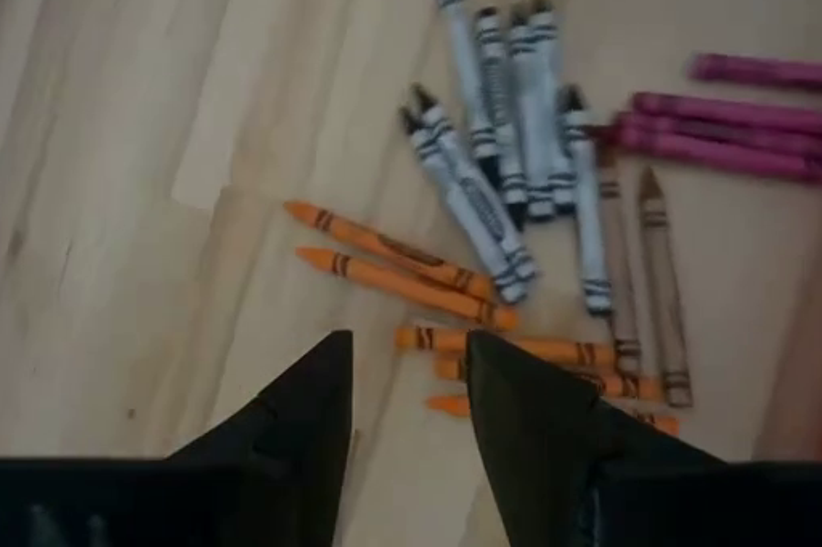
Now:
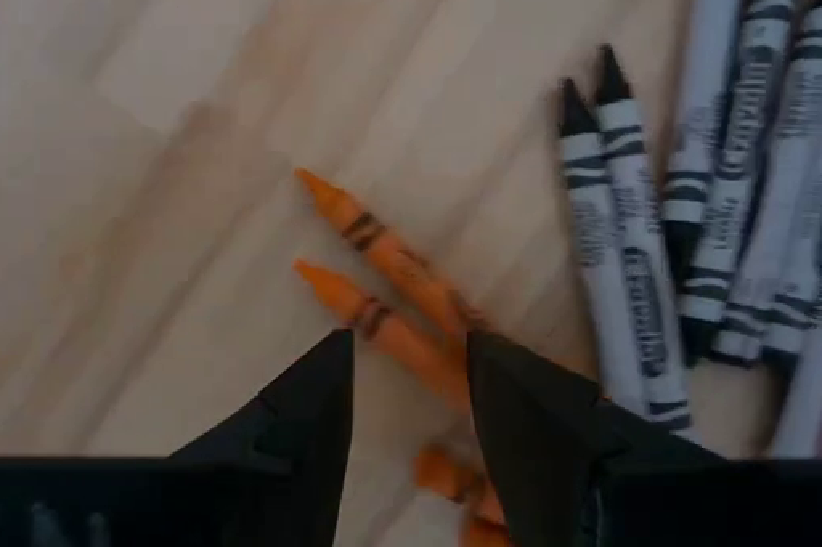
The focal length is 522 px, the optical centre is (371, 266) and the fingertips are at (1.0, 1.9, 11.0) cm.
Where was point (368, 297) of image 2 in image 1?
[336, 254]
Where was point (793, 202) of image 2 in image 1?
[538, 125]
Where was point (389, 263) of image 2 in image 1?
[342, 232]
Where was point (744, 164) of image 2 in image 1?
[505, 116]
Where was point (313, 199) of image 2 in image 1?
[294, 214]
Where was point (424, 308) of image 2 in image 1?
[367, 249]
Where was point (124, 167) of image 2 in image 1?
[194, 234]
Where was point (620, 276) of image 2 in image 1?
[463, 194]
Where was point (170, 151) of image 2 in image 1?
[215, 218]
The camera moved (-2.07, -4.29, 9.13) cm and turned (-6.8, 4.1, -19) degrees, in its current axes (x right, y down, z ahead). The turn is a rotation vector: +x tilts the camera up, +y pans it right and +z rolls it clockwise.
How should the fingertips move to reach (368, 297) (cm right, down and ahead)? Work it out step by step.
In image 1: (336, 254)
Lens distortion: small
Without the rotation = (336, 254) rotated by (6.8, -4.1, 19) degrees = (315, 175)
Shift in y = 175 - 297 = -122 px
Pixels from centre = 175 - 266 = -91 px
Depth = (focal length × move down - pixels from centre × move ahead) / shift = (522 × (-4.29) - (-91) × 9.13) / (-122) = (-2239.38 - (-830.83)) / (-122) = -1408.55 / (-122) = 11.5 cm
Right of the camera = (x - centre x) × depth / focal length = (368 - 371) × 11.5 / 522 = -0.1 cm
Down from the camera = (y - centre y) × depth / focal length = (297 - 266) × 11.5 / 522 = 0.7 cm
Offset = (right, down, depth) - fingertips = (-0.1, 0.7, 11.5) - (1.0, 1.9, 11.0) = (-1.1, -1.2, 0.5) cm
Between the fingers? maybe
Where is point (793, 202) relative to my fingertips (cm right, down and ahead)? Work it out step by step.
In image 1: (538, 125)
Lens distortion: small
Without the rotation = (538, 125) rotated by (6.8, -4.1, 19) degrees = (550, 119)
Shift in x = 550 - 793 = -243 px
Pixels from centre = 550 - 371 = 179 px
Depth = (focal length × move right - pixels from centre × move ahead) / shift = (522 × (-2.07) - 179 × 9.13) / (-243) = (-1080.54 - 1634.27) / (-243) = -2714.81 / (-243) = 11.2 cm
Right of the camera = (x - centre x) × depth / focal length = (793 - 371) × 11.2 / 522 = 9.1 cm
Down from the camera = (y - centre y) × depth / focal length = (202 - 266) × 11.2 / 522 = -1.4 cm
Offset = (right, down, depth) - fingertips = (9.1, -1.4, 11.2) - (1.0, 1.9, 11.0) = (8.1, -3.3, 0.2) cm
Between the fingers? no
